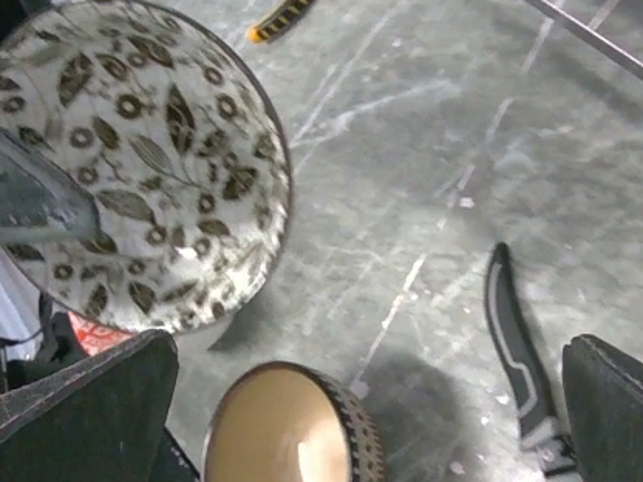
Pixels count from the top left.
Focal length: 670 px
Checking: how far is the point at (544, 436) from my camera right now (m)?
Roughly 0.296 meters from the viewpoint.
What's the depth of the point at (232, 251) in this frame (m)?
The depth is 0.248 meters.
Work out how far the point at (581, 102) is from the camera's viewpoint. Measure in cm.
Roughly 33.3 centimeters from the viewpoint.
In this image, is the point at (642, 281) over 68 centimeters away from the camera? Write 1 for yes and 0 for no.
0
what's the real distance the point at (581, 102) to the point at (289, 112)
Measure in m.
Around 0.225 meters, point to point.
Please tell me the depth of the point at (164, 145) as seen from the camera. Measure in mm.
That's 256 millimeters.
